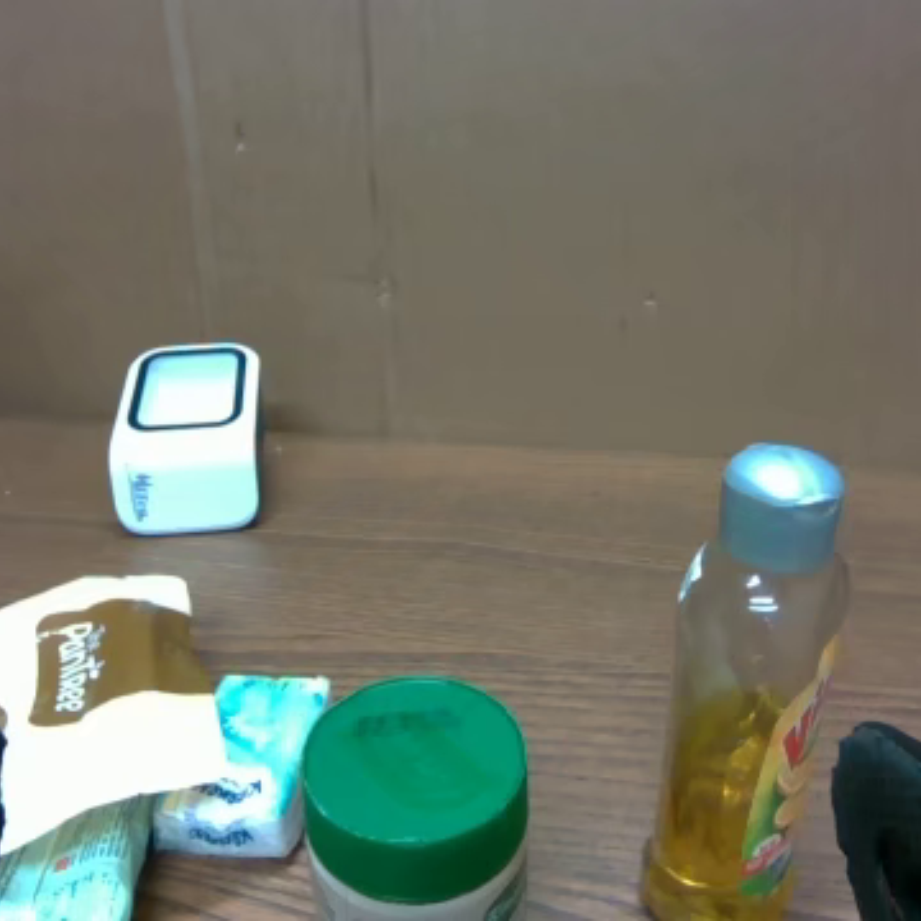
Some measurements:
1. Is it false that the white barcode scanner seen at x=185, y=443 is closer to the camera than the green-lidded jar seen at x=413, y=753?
Yes
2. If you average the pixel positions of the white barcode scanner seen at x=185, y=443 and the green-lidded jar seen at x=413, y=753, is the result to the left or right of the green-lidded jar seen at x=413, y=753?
Left
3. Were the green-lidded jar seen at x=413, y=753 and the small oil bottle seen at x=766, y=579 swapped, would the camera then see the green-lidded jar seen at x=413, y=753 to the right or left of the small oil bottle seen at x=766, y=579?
Right
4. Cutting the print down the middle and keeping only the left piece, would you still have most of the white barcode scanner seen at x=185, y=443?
Yes
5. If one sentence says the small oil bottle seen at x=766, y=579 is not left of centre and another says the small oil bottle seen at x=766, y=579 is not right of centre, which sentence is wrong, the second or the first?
The second
